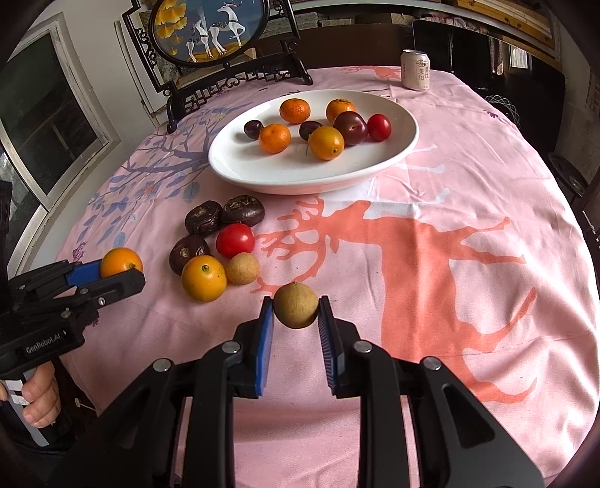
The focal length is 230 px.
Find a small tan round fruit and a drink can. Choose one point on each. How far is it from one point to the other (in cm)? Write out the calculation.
Small tan round fruit: at (296, 305), depth ≈ 10.7 cm
Drink can: at (414, 70), depth ≈ 32.4 cm
Offset across the image ≈ 45.3 cm
Depth offset = 32.4 - 10.7 = 21.7 cm
Total distance = √(offset across the image² + depth offset²) = √(45.3² + 21.7²) = 50.2 cm
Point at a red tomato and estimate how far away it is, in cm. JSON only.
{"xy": [236, 240], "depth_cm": 17.7}
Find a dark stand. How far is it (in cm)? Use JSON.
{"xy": [243, 70], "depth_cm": 46.5}
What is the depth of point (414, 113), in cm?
28.4
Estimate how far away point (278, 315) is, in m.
0.111
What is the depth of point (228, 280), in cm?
18.1
